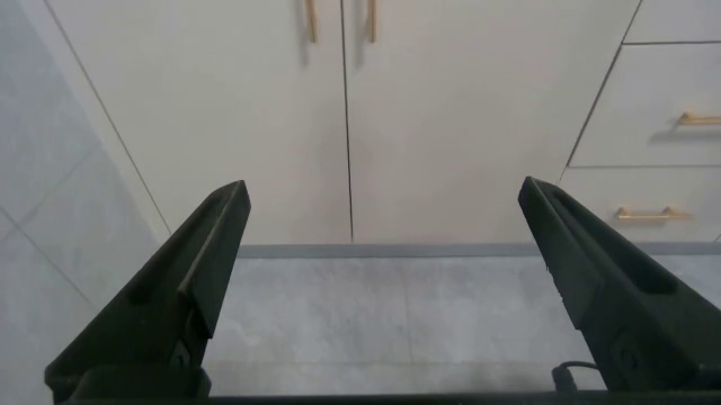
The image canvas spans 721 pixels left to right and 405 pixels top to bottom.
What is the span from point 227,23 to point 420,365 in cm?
67.9

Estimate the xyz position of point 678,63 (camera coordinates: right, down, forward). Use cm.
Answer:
(48.4, -21.8, 54.7)

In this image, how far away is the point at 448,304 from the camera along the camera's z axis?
821 mm

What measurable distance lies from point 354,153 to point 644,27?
465 mm

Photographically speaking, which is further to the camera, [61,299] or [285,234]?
[285,234]

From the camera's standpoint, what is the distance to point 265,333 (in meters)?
0.775

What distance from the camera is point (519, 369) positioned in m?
0.712

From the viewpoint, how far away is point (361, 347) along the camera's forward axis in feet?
2.469

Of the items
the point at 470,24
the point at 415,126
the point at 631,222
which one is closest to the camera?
the point at 470,24

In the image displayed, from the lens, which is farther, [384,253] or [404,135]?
[384,253]

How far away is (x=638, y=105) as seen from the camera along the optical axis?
593 millimetres

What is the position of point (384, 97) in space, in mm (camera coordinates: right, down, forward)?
(42, -176, 586)

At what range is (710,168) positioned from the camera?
68.5 centimetres

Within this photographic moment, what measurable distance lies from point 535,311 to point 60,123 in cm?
94.8

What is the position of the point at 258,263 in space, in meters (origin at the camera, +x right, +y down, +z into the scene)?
(-0.245, 0.138, 0.904)

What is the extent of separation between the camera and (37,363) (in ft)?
1.708

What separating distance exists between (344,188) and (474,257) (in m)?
0.408

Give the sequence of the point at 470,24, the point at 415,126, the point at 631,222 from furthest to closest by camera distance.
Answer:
the point at 631,222 > the point at 415,126 > the point at 470,24

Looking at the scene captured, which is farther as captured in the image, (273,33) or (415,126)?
(415,126)

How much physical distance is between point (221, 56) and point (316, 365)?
579 millimetres

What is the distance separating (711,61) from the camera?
0.545m

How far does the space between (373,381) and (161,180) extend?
1.831 feet

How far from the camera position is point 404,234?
80.5 cm
